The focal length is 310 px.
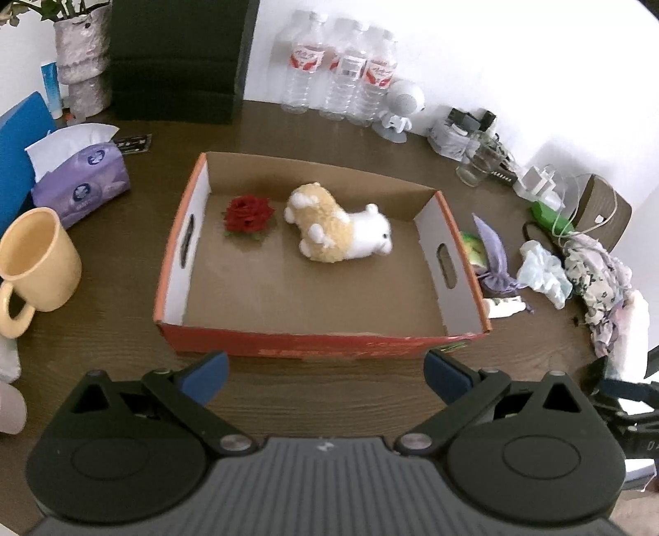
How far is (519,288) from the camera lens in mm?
470

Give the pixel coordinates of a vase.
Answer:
(81, 69)

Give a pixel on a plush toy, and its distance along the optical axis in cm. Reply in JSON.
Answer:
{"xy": [339, 235], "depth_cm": 34.0}

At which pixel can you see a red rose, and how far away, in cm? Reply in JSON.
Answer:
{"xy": [248, 213], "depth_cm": 35.2}

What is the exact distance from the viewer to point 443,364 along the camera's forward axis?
0.115 meters

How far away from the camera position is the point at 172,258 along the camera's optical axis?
253mm

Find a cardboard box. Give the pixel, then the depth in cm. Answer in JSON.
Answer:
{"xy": [450, 251], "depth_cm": 38.2}

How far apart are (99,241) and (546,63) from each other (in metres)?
0.955

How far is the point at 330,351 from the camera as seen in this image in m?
0.288

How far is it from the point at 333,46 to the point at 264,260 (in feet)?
1.454

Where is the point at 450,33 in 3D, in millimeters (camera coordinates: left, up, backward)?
(-252, 504, -449)

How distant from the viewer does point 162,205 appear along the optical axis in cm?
36.7

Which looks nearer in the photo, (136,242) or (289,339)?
(289,339)

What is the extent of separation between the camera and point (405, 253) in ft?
1.409

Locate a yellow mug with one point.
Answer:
[36,258]

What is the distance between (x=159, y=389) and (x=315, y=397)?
23.5cm

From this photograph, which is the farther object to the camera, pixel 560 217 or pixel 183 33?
pixel 560 217

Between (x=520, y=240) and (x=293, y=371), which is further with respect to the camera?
(x=520, y=240)

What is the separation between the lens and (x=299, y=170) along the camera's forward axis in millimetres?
380

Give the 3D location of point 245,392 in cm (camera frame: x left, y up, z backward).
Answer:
(8.0, -11.0, -27.7)

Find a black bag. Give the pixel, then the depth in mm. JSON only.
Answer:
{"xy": [177, 62], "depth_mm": 376}

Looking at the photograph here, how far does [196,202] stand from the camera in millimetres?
327

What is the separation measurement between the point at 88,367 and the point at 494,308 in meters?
0.505
